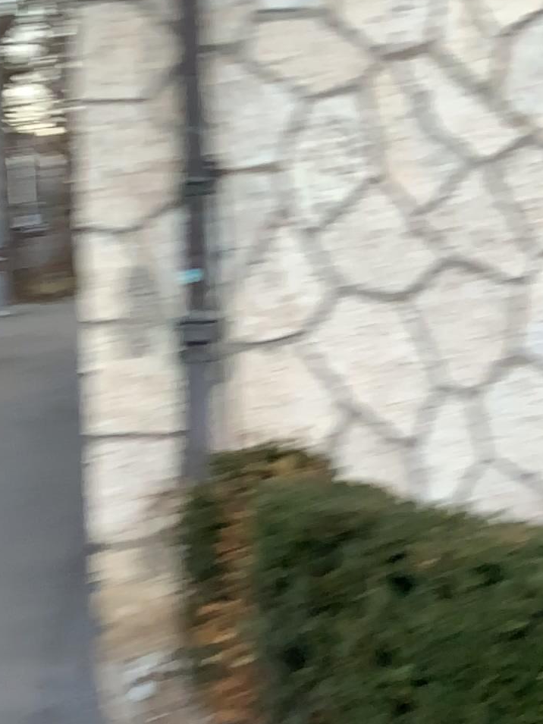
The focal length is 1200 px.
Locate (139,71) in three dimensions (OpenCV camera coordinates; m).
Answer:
(-0.43, -0.94, 3.94)

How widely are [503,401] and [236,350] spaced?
961 millimetres

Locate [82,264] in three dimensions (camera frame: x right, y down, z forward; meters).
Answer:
(-0.63, -0.32, 4.05)

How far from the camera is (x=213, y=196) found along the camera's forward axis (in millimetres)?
4071

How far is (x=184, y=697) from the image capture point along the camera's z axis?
10.4 ft

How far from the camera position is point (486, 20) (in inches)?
163

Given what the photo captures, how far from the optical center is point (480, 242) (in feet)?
13.7

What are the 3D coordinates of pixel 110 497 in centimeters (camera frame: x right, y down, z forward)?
(-53, 45, 403)

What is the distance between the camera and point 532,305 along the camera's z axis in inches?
165

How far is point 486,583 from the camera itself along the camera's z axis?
208cm

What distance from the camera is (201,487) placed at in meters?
3.29

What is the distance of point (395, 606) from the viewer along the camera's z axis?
215 cm

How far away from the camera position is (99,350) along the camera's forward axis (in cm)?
402
